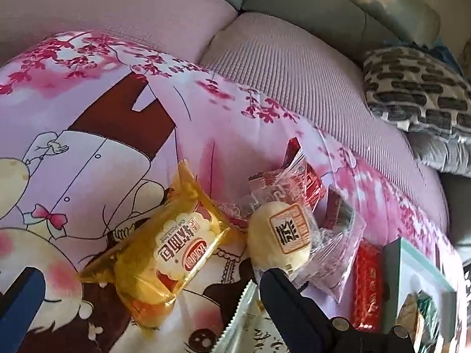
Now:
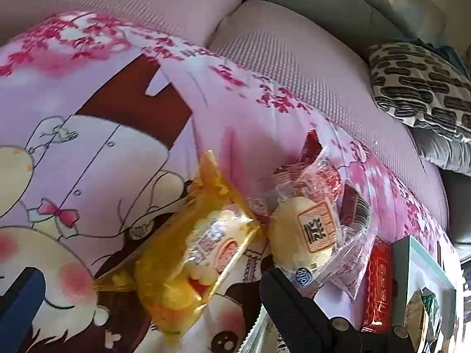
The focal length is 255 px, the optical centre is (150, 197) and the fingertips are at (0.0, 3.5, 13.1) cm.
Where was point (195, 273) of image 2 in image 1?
[164, 269]
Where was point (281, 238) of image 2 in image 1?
[255, 240]
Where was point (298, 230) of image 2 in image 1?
[271, 232]
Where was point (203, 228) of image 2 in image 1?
[172, 228]
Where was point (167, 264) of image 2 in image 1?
[138, 259]
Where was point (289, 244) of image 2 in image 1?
[263, 246]
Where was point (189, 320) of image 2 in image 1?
[163, 314]
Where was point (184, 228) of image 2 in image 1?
[155, 228]
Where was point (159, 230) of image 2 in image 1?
[135, 231]
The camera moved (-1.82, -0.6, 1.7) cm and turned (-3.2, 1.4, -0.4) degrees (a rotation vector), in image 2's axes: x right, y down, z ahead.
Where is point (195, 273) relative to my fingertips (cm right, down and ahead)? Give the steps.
In image 1: (164, 269)
Lens distortion: small
Corrected for the turn = (164, 269) rotated by (3.2, -1.4, 0.4) degrees = (157, 254)
Parallax in x = 157 − 195 = -38 px
Pixels from centre = 157 − 150 = 7 px
Depth = (focal length × move right − pixels from centre × move ahead) ÷ parallax = (255 × (-1.82) − 7 × 1.7) ÷ (-38) = (-464.1 − 11.9) ÷ (-38) = -476 ÷ (-38) = 12.5 cm
Right of the camera ≈ 2.3 cm
Down from the camera ≈ 3.9 cm
From the fingertips = (right, down, depth) − fingertips = (2.3, 3.9, 12.5) − (0.0, 3.5, 13.1) = (2.3, 0.4, -0.6) cm
Between the fingers? maybe
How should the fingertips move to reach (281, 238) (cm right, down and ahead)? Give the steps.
In image 1: (255, 240)
Lens distortion: too large to triangulate
Depth by eye ≈ 15.5 cm
Right of the camera ≈ 8.8 cm
Down from the camera ≈ 2.8 cm
From the fingertips = (right, down, depth) − fingertips = (8.8, 2.8, 15.5) − (0.0, 3.5, 13.1) = (8.8, -0.7, 2.4) cm
Between the fingers? no
